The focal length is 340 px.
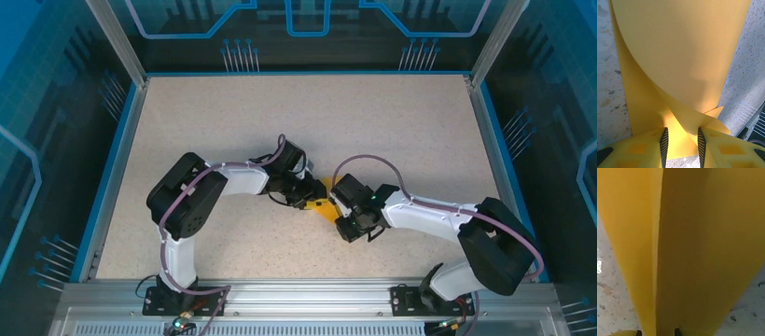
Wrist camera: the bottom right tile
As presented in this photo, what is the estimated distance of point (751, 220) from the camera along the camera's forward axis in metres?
0.094

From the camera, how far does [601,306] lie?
105mm

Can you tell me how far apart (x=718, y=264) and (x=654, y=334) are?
0.030 metres

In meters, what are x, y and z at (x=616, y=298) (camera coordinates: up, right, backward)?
(-0.014, -0.020, -0.104)

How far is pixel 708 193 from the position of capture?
91 millimetres

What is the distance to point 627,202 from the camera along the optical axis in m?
0.093

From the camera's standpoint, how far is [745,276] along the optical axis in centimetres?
10.0

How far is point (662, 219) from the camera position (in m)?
0.094

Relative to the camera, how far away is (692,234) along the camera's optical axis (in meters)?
0.095

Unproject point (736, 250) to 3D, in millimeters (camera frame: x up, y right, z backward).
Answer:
(1, 15, -97)

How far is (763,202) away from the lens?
0.092m

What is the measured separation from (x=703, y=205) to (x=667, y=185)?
0.037 ft

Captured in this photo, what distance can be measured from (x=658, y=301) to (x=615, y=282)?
1.4 centimetres

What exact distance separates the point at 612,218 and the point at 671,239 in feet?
0.057

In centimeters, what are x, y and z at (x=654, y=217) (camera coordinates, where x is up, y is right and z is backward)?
(1.0, -0.8, -9.4)

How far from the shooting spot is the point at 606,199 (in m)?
0.093
